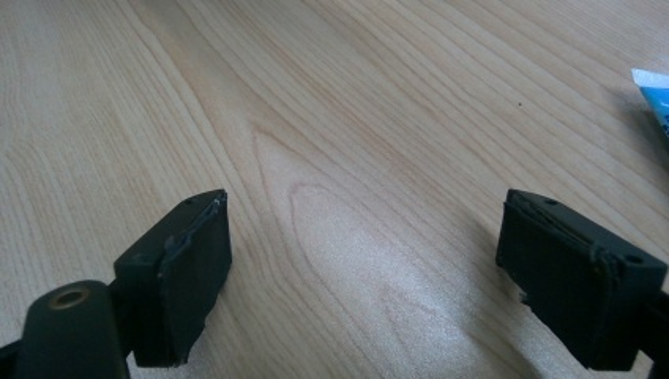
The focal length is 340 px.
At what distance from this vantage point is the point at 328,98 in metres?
0.134

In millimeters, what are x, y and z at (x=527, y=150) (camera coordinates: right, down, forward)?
(69, -14, 121)

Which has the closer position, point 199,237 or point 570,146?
point 199,237

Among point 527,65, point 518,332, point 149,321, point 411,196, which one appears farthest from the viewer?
point 527,65

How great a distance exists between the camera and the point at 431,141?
0.123 m

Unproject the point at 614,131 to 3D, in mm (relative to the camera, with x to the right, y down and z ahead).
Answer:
(103, -21, 124)

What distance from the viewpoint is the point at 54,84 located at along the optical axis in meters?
0.139

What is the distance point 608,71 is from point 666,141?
3.6 cm

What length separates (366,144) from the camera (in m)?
0.123

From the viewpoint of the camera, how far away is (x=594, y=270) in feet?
0.204

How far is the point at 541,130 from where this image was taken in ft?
0.410

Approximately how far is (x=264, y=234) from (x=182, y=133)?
0.172 feet

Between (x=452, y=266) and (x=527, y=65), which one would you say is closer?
(x=452, y=266)

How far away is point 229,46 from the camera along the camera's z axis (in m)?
0.148

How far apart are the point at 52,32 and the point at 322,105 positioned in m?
0.131

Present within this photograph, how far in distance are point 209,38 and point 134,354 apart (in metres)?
0.133

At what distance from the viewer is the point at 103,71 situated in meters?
0.142

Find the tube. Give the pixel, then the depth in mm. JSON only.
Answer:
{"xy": [654, 98], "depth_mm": 118}
